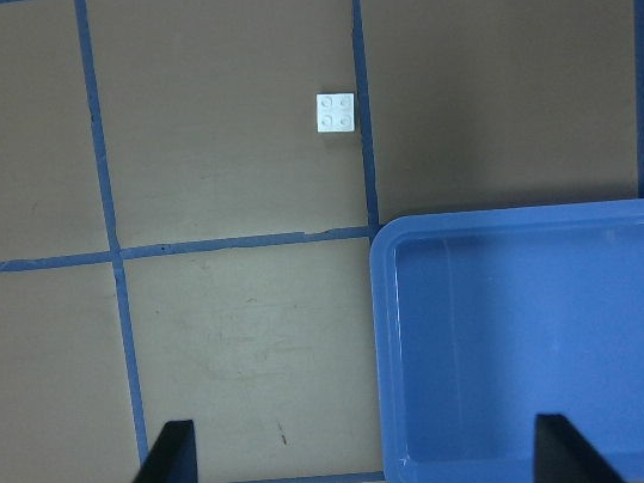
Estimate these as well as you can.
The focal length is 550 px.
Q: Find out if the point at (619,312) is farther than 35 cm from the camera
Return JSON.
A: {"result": true}
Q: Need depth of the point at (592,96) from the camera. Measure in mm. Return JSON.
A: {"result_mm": 484}
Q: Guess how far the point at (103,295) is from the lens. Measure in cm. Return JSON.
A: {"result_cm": 52.2}
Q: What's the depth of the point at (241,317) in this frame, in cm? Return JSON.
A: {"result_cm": 52.1}
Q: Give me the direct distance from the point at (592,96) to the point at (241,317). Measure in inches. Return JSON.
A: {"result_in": 14.6}
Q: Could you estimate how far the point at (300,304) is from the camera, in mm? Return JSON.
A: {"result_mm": 518}
